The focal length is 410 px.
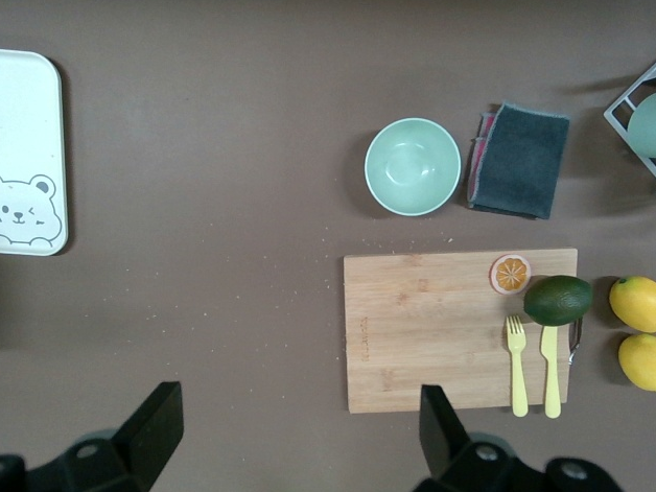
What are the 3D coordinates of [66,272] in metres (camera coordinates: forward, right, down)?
(0.576, -0.374, 0.037)

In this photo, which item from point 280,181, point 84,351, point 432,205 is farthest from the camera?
point 84,351

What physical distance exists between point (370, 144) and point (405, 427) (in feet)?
1.401

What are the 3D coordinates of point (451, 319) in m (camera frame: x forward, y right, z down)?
(0.572, 0.176, 0.104)

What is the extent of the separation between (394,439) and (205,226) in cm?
43.0

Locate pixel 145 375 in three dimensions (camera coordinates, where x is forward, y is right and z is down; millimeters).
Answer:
(603, -273, 194)

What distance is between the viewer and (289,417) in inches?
24.17

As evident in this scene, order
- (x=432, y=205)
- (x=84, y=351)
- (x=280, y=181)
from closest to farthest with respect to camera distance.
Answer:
(x=432, y=205) → (x=280, y=181) → (x=84, y=351)

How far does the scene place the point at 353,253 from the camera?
571 mm

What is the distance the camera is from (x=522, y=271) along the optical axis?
0.556 m

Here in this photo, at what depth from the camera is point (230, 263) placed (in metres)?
0.574

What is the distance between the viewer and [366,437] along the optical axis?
61.9 centimetres

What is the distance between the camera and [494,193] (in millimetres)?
534

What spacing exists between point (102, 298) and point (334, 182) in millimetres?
373

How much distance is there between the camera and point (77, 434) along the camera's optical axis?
61.9 centimetres

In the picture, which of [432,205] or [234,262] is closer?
[432,205]

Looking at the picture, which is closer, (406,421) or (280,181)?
(280,181)

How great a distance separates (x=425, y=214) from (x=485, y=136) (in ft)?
0.424

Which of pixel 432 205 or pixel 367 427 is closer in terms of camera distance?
pixel 432 205

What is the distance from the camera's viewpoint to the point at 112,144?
54.6 cm

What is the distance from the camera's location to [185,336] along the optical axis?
593 millimetres

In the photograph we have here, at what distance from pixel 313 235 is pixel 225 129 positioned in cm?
18.7

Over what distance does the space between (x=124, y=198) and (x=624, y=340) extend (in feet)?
2.452
